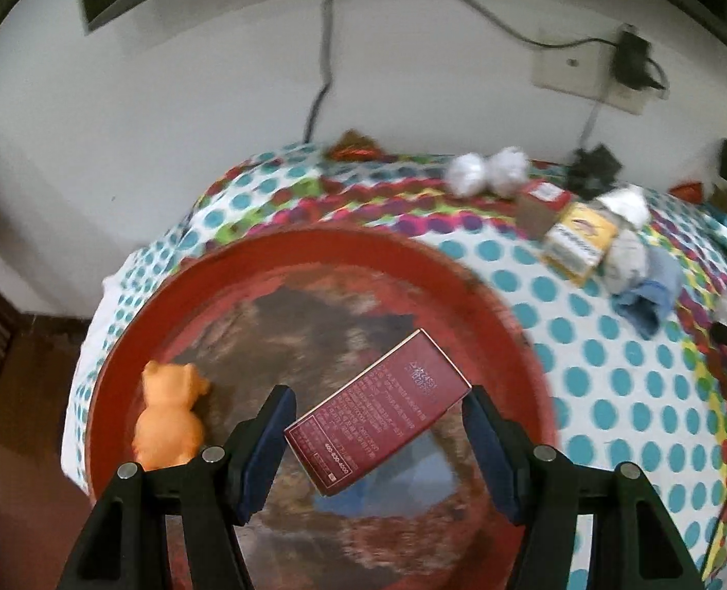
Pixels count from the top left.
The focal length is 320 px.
Would you say the surface at (154,348) lies more than 20 cm from where the camera is? yes
The surface at (134,357) is less than 9.7 cm from camera, true? no
Depth reading at the surface at (592,343)? 20.5 cm
For the surface at (317,551) and the surface at (510,280), which is farther from the camera? the surface at (510,280)
Depth-wise, the surface at (595,404) or the surface at (193,137): which comes first? the surface at (595,404)
Find the real distance, not the image one, between the surface at (317,551) and the surface at (510,280). 25.3 cm
